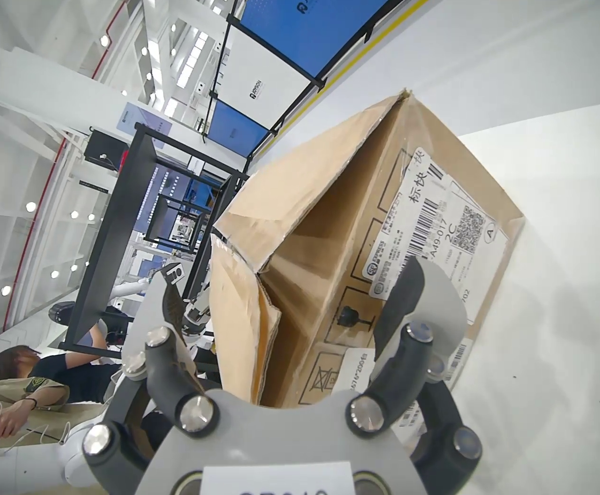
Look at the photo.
Work out how far the spot at (524,195) is from the camera's viewpoint.
about 194mm

Does the gap between the lens and the spot at (400,104) exceed 100mm?
yes

Which object has the greater depth, the spot at (201,407) or the spot at (340,24)?
the spot at (340,24)

